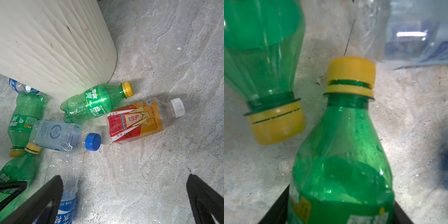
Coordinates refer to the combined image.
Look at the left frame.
depth of the red-labelled bottle at pixel x=135, y=120
Report lengths in cm. Leave out the unit.
20.7
Is the red-labelled bottle at pixel x=135, y=120 right of the gripper or left of it?
right
